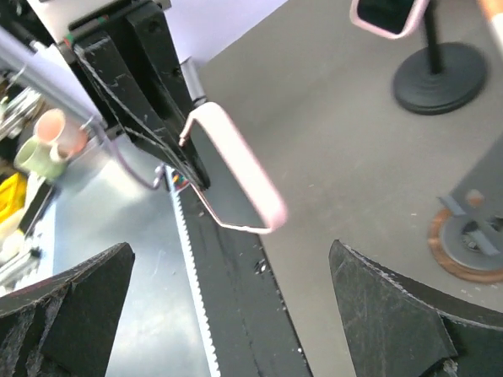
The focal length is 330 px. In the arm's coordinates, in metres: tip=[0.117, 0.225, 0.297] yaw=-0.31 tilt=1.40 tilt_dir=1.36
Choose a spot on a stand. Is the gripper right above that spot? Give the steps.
Stand: pixel (440, 78)
Going straight down, the gripper lands at: (357, 332)
Offset right in the picture ≈ 0.162 m
Offset up in the picture ≈ 0.297 m
Picture right, in the arm's axes = (cos(yaw), sin(yaw)) = (cos(-0.31), sin(-0.31)) = (0.952, -0.305)
Picture up, in the arm's axes = (-sin(yaw), cos(yaw)) = (0.305, 0.952)
Move = offset right × picture right + offset up × picture up = 0.162 × (0.952, -0.305) + 0.297 × (0.305, 0.952) = (0.245, 0.233) m
New position = tip + move = (0.117, 0.225) + (0.245, 0.233) = (0.362, 0.458) m
Distance to move = √(0.245² + 0.233²) = 0.338 m
Lined up (within 0.02 m)? 0.338 ≥ 0.02, so no
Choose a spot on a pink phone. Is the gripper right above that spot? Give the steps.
Pink phone: pixel (390, 18)
Going straight down, the gripper lands at: (357, 332)
Offset right in the picture ≈ 0.109 m
Offset up in the picture ≈ 0.263 m
Picture right, in the arm's axes = (cos(yaw), sin(yaw)) = (cos(-0.31), sin(-0.31)) = (0.952, -0.305)
Picture up, in the arm's axes = (-sin(yaw), cos(yaw)) = (0.305, 0.952)
Move = offset right × picture right + offset up × picture up = 0.109 × (0.952, -0.305) + 0.263 × (0.305, 0.952) = (0.184, 0.217) m
New position = tip + move = (0.117, 0.225) + (0.184, 0.217) = (0.301, 0.442) m
Distance to move = √(0.184² + 0.217²) = 0.285 m
Lined up (within 0.02 m)? 0.285 ≥ 0.02, so no
